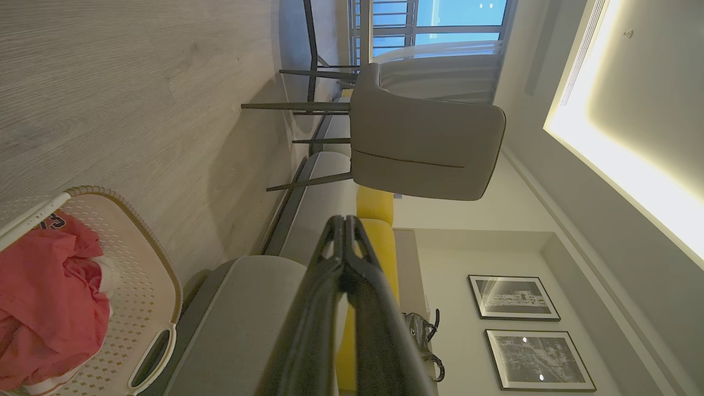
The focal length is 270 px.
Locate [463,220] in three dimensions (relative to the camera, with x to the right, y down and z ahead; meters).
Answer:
(1.116, 0.326, 2.613)

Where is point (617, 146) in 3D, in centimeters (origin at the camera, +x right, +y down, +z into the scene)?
(210.3, -31.9, 200.9)

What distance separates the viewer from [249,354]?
527 millimetres

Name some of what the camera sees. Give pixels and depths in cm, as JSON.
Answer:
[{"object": "grey chair", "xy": [423, 142], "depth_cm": 94.3}]

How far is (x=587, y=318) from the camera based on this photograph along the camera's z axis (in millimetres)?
1942

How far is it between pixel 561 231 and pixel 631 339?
988 mm

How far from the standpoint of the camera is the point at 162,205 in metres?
0.62

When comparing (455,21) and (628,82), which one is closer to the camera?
(628,82)

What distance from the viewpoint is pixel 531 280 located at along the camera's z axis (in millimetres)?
2292

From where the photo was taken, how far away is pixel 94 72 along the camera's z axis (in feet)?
1.50

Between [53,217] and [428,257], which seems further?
[428,257]

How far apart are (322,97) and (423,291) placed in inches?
66.57

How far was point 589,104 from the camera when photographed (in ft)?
7.51

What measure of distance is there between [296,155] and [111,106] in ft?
3.70

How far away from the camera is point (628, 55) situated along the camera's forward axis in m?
1.89

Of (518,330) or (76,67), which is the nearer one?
(76,67)

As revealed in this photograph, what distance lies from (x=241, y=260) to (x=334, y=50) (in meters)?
2.45

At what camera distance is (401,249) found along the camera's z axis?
241.1 cm
